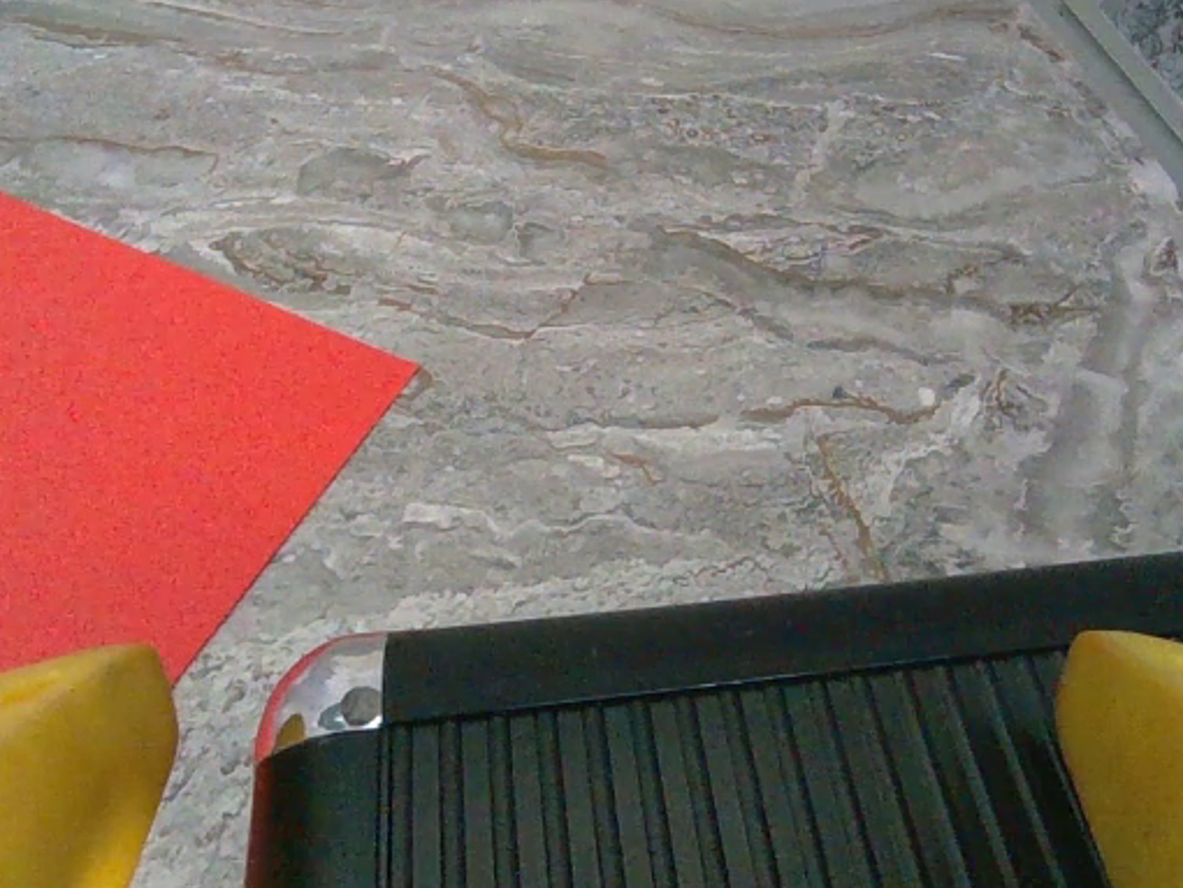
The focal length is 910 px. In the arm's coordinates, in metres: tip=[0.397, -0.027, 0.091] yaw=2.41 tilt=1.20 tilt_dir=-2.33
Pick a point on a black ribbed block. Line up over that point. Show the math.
Black ribbed block: at (792, 784)
Where the gripper would land: (615, 710)
Offset right in the image ≈ 0.019 m
Offset up in the image ≈ -0.007 m
Image right, in the arm's axes = (cos(yaw), sin(yaw)) = (cos(2.41), sin(2.41)) = (-0.744, 0.668)
Image up, in the arm's axes = (-sin(yaw), cos(yaw)) = (-0.668, -0.744)
Move = offset right · image right + offset up · image up = 0.019 · (-0.744, 0.668) + (-0.007) · (-0.668, -0.744) = (-0.009, 0.018) m
New position = tip + move = (0.397, -0.027) + (-0.009, 0.018) = (0.388, -0.009) m
Distance to move = √((-0.009)² + 0.018²) = 0.02012 m
Lined up already (within 0.02 m)? 0.02012 ≥ 0.02, so no
